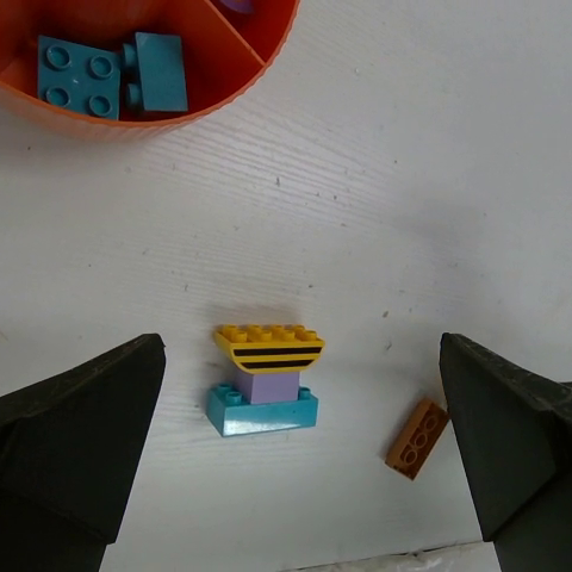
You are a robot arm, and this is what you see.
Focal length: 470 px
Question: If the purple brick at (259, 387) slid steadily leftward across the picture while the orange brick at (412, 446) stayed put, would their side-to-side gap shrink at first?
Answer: No.

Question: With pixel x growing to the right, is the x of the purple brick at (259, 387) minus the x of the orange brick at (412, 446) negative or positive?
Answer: Negative.

